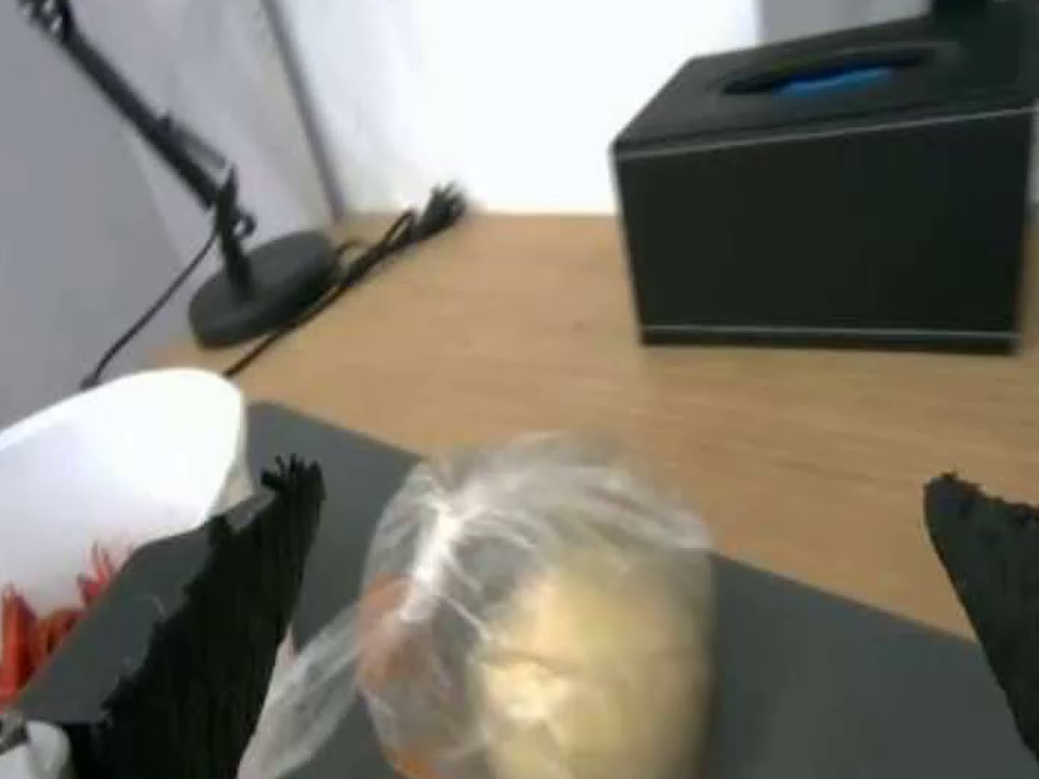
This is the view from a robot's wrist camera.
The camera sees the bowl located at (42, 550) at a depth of 37 centimeters.
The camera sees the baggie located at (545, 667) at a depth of 21 centimeters.
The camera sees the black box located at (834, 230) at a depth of 35 centimeters.
